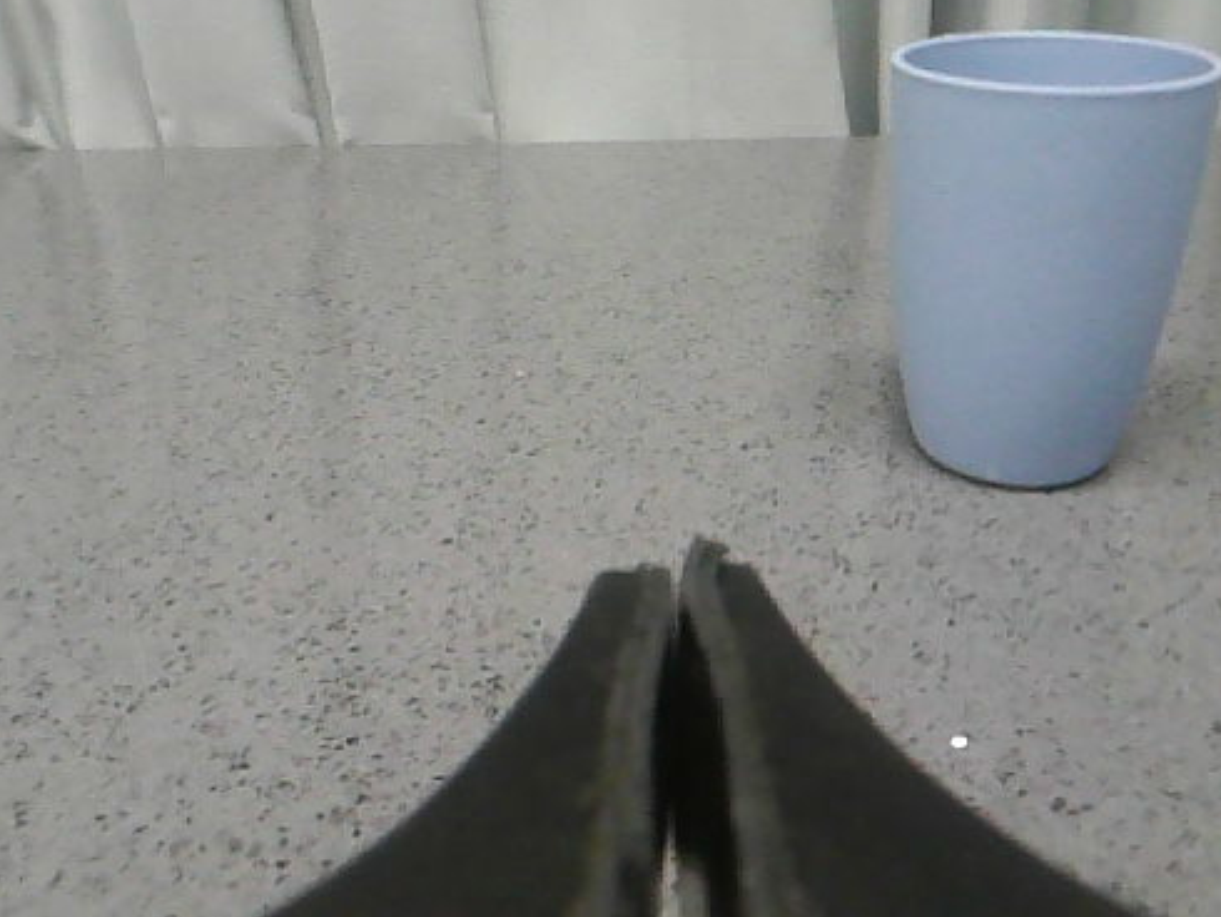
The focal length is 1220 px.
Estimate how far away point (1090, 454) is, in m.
0.316
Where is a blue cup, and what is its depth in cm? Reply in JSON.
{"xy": [1050, 150], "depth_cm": 26.9}
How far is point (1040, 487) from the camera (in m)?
0.318
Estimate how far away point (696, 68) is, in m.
0.638
